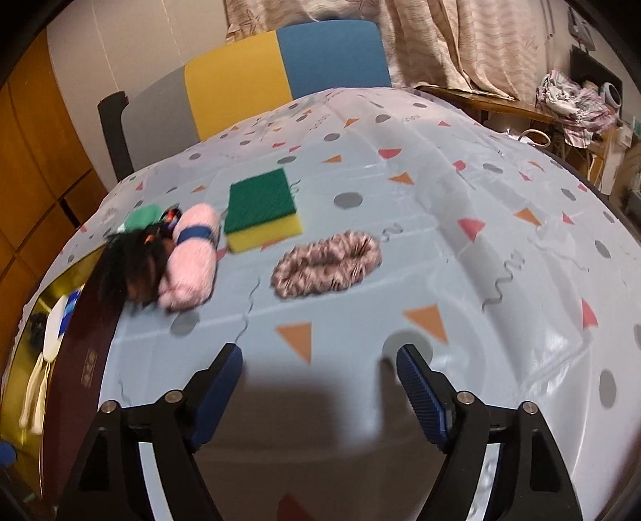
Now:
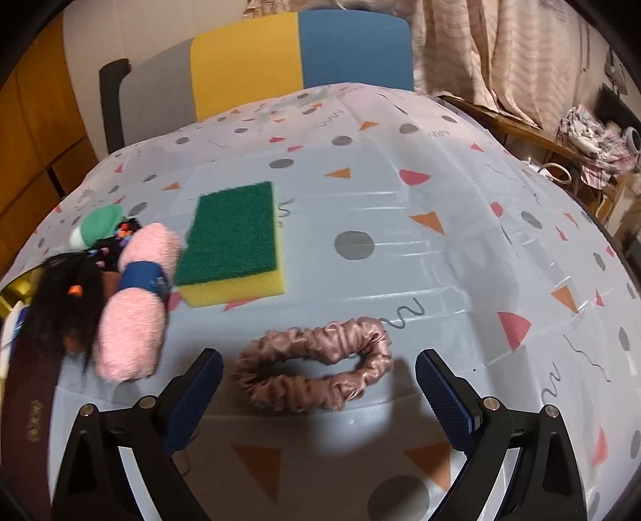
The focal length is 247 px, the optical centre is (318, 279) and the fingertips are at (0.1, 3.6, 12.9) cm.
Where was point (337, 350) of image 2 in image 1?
[342, 250]
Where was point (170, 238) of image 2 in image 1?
[212, 212]
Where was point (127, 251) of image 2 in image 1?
[179, 223]
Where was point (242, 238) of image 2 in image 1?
[269, 200]
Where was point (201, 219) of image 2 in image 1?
[235, 195]
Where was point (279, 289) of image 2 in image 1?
[299, 230]
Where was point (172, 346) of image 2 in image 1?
[221, 280]
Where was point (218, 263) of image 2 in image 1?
[254, 215]
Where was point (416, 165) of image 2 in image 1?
[391, 144]
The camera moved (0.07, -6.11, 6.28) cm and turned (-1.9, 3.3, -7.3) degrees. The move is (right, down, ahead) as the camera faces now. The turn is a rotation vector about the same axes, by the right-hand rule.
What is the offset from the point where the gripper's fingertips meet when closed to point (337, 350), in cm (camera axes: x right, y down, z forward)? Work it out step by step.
In image 1: (342, 250)
Lens distortion: small
Without the rotation = (342, 250) rotated by (1.9, -3.3, 7.3) degrees = (332, 244)
Disparity in y = 244 - 350 = -106 px
Pixels from centre = 244 - 279 = -35 px
Depth = (focal length × move down - pixels from centre × move ahead) / disparity = (247 × (-6.11) - (-35) × 6.28) / (-106) = (-1509.17 - (-219.8)) / (-106) = -1289.37 / (-106) = 12.2 cm
Right of the camera = (x - centre x) × depth / focal length = (337 - 318) × 12.2 / 247 = 0.9 cm
Down from the camera = (y - centre y) × depth / focal length = (350 - 279) × 12.2 / 247 = 3.5 cm
Offset = (right, down, depth) - fingertips = (0.9, 3.5, 12.2) - (0.1, 3.6, 12.9) = (0.8, -0.1, -0.7) cm
Is that point where the fingertips would close? yes
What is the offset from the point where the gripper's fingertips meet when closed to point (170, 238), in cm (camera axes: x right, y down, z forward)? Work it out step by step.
In image 1: (212, 212)
Lens distortion: too large to triangulate
Depth by eye ≈ 15.9 cm
Right of the camera ≈ -11.1 cm
Down from the camera ≈ -3.1 cm
Offset = (right, down, depth) - fingertips = (-11.1, -3.1, 15.9) - (0.1, 3.6, 12.9) = (-11.2, -6.7, 3.0) cm
Is that point where the fingertips would close? no
